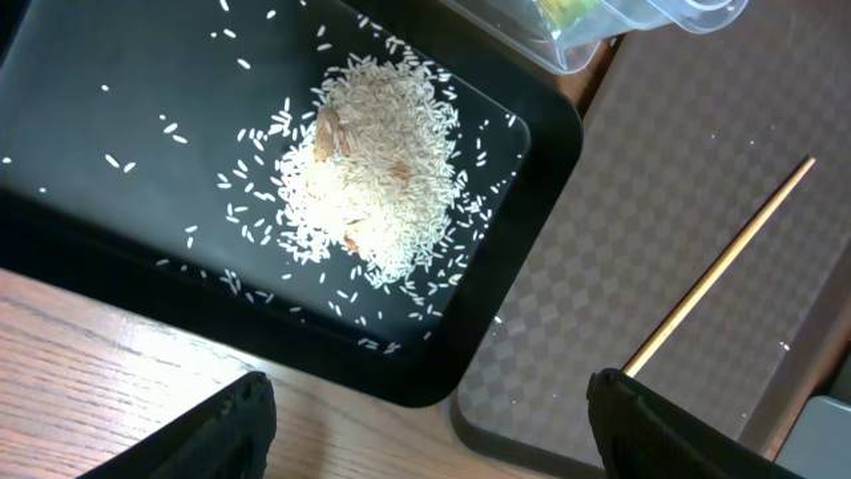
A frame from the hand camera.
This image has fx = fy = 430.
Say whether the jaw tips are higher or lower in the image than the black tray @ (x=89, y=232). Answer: lower
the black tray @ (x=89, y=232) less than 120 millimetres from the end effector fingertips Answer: no
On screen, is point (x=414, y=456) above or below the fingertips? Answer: below
